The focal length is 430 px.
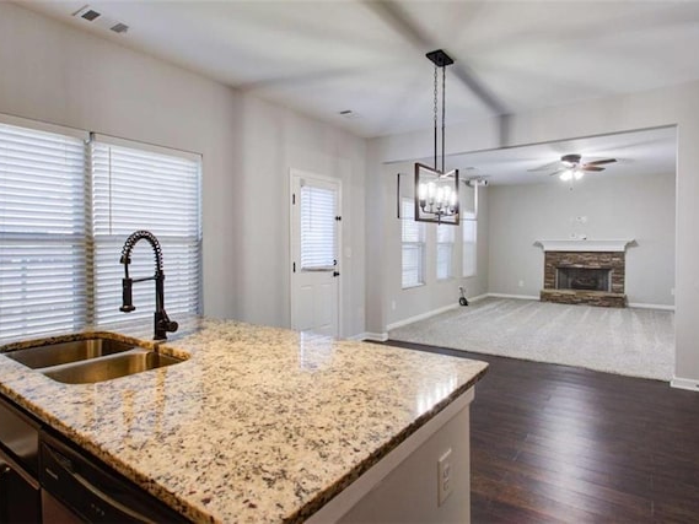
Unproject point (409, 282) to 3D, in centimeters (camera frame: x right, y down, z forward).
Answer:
(101, 35, 722)

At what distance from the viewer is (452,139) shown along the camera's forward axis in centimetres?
505

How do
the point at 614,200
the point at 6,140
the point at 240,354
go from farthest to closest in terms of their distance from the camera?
the point at 614,200, the point at 6,140, the point at 240,354

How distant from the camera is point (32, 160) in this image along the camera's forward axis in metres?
2.65

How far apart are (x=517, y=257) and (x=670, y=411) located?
696 cm

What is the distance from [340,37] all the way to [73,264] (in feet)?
7.89

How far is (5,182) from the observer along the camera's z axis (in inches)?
99.3

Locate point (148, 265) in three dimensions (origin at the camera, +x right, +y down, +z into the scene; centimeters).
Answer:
(-155, 3, 324)

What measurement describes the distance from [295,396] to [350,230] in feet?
14.5

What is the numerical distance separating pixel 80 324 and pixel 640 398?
442 centimetres

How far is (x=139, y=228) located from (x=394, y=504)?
2891mm

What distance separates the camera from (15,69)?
2.56 m

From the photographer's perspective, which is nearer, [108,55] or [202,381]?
[202,381]

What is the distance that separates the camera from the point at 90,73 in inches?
114

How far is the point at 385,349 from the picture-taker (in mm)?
1703

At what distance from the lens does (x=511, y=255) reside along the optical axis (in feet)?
33.2

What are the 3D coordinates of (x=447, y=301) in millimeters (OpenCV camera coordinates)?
(1916, 768, 8372)

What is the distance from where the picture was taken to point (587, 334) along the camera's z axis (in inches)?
240

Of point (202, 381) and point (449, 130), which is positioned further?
point (449, 130)

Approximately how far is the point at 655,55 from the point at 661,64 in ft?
0.71

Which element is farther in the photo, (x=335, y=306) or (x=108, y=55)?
(x=335, y=306)

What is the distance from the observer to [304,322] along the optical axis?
474 centimetres

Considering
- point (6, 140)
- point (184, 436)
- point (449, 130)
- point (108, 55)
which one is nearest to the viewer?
point (184, 436)
